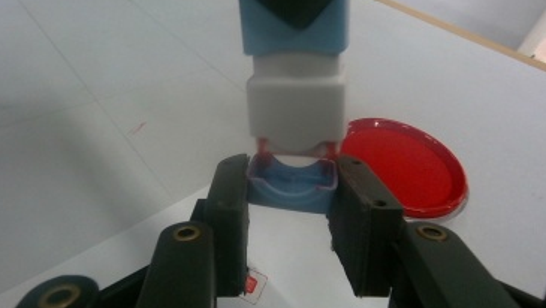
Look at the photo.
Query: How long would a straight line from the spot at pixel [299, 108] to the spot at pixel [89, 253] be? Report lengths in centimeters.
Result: 11.2 cm
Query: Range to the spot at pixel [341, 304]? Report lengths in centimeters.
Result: 13.4 cm
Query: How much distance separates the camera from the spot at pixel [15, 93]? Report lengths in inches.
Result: 7.9 in
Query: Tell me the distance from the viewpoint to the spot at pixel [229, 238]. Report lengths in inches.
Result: 2.7 in
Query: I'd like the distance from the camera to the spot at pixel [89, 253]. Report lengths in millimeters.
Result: 133 mm
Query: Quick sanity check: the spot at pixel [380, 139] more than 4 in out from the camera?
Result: Yes
